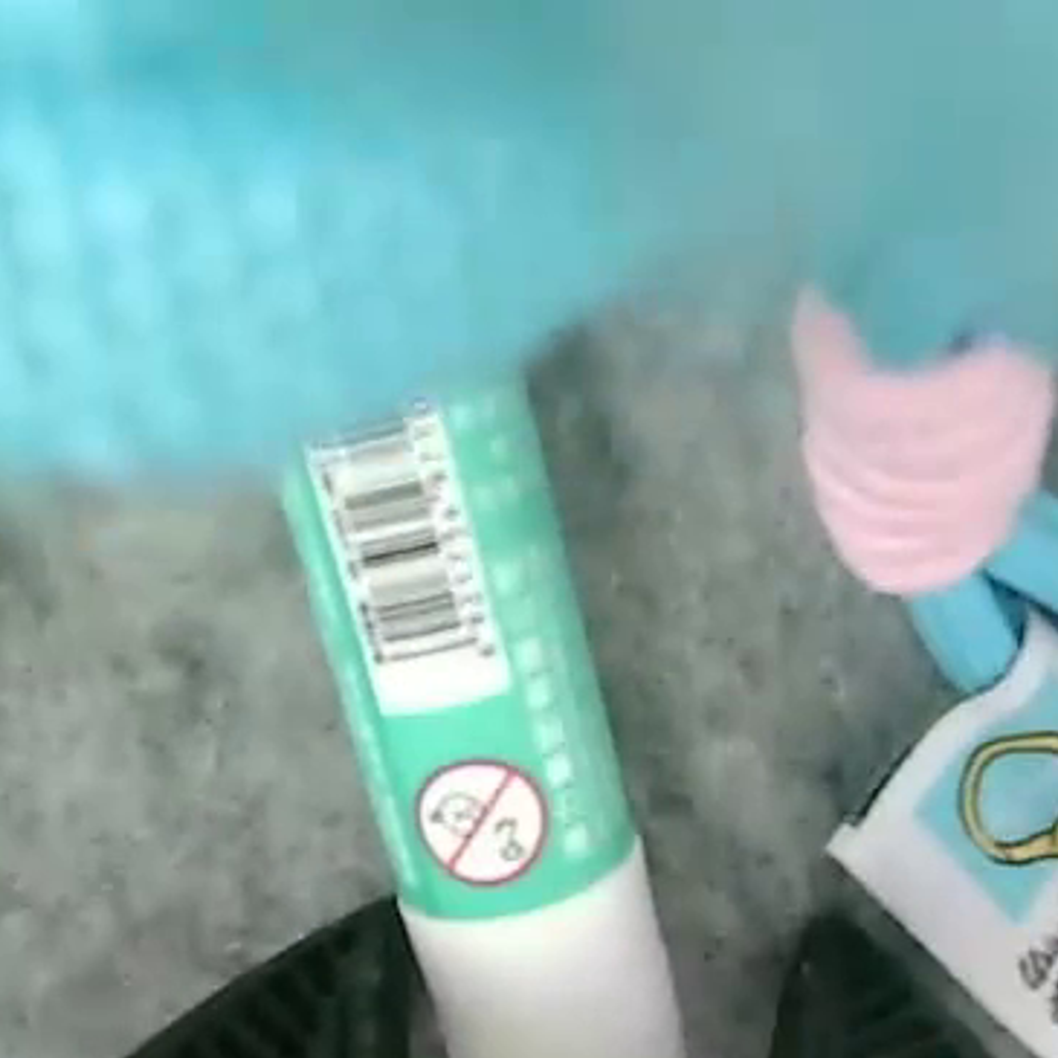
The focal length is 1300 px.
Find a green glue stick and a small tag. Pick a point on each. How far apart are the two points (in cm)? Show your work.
Green glue stick: pixel (421, 514), depth ≈ 10.0 cm
Small tag: pixel (1039, 839), depth ≈ 11.6 cm
Offset across the image ≈ 6.0 cm
Depth offset = 11.6 − 10.0 = 1.6 cm
Total distance = √(offset across the image² + depth offset²) = √(6.0² + 1.6²) = 6.2 cm
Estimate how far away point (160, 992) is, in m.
0.119
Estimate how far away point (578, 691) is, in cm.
10.7
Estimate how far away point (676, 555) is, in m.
0.108
